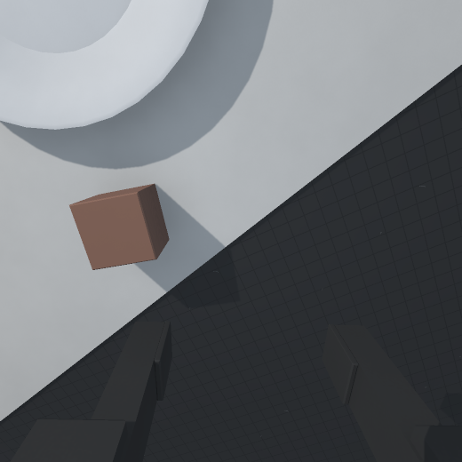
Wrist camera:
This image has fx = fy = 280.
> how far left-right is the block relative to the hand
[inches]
3.0 inches left.
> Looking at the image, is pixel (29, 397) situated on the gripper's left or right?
Left.
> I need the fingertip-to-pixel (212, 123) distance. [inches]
6.1 inches.
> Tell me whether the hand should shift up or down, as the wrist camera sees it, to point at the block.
Up.
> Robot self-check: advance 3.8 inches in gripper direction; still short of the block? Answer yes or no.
No.
